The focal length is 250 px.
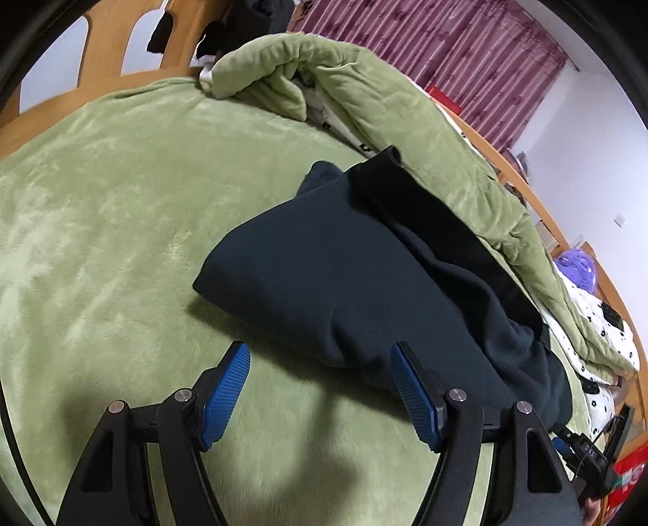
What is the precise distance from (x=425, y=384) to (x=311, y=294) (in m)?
0.078

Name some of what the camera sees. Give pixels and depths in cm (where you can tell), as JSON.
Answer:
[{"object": "green bed cover", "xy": [122, 202], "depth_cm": 16.0}, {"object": "bunched green duvet", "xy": [365, 81], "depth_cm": 41.4}, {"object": "dark navy sweatshirt", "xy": [344, 263]}]

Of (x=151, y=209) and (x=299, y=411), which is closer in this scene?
(x=299, y=411)

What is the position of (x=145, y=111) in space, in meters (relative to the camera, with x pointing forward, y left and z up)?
(0.275, 0.306, 0.297)

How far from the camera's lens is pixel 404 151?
49.0 centimetres

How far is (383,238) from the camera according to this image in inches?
8.42

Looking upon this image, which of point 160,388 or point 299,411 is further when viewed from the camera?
point 299,411

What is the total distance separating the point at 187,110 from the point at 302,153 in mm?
239

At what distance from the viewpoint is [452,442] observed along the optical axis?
5.1 cm

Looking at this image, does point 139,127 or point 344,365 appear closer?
point 344,365

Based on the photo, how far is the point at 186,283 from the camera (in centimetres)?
15.0

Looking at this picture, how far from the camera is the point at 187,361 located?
121mm

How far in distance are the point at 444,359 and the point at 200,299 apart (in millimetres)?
174

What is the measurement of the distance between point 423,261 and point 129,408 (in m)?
0.244

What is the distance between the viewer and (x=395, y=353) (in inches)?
4.16

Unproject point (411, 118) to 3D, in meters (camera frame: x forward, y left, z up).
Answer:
(0.482, -0.221, 0.397)

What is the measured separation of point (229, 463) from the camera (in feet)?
0.314

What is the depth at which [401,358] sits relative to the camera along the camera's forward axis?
0.098 metres
